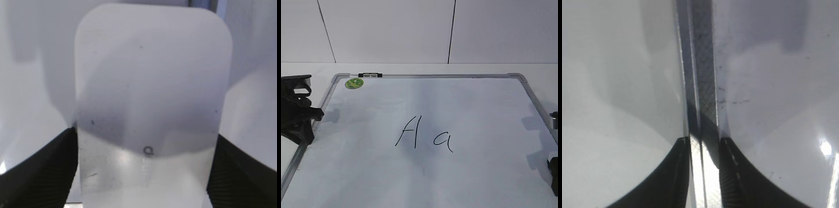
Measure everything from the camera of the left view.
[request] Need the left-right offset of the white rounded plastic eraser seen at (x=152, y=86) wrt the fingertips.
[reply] Right: 0.6 centimetres
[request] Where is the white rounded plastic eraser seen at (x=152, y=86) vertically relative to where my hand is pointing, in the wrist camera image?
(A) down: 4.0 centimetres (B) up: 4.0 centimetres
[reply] B
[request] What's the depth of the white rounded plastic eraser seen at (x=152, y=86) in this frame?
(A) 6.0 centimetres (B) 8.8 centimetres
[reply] B
